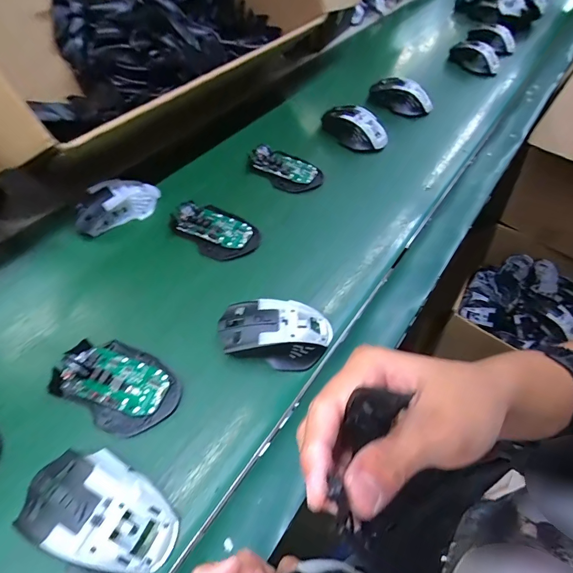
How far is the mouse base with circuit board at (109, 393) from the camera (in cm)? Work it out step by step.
Opposite edges: (67, 350), (165, 419)
Actual span ≈ 11.0 cm
Span in pixels = √((165 - 67)² + (419 - 350)²) = 120 px
Focal length ≈ 350 px
Depth = focal length × actual span / span in pixels = 350 × 11.0 / 120 = 32.1 cm
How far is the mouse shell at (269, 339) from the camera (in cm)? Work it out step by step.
Opposite edges: (222, 314), (327, 348)
Actual span ≈ 11.3 cm
Span in pixels = √((327 - 222)² + (348 - 314)²) = 110 px
Depth = focal length × actual span / span in pixels = 350 × 11.3 / 110 = 36.0 cm
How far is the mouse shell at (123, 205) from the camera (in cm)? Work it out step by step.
Opposite edges: (75, 223), (160, 192)
Actual span ≈ 11.9 cm
Span in pixels = √((160 - 75)² + (223 - 192)²) = 90 px
Depth = focal length × actual span / span in pixels = 350 × 11.9 / 90 = 46.3 cm
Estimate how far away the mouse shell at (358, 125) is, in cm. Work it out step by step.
Opposite edges: (331, 108), (382, 150)
Actual span ≈ 10.9 cm
Span in pixels = √((382 - 331)² + (150 - 108)²) = 66 px
Depth = focal length × actual span / span in pixels = 350 × 10.9 / 66 = 57.8 cm
